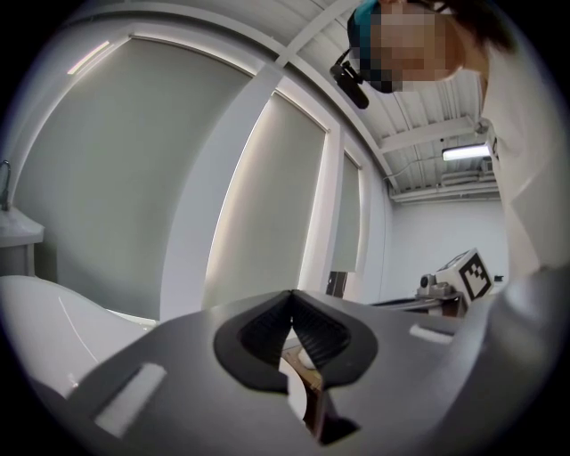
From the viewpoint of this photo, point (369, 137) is 144.2 centimetres away.
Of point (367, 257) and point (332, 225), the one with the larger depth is point (367, 257).
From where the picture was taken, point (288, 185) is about 106.8 centimetres away.
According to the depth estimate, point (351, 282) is 157.5 centimetres from the camera.
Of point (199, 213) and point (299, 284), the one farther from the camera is point (299, 284).
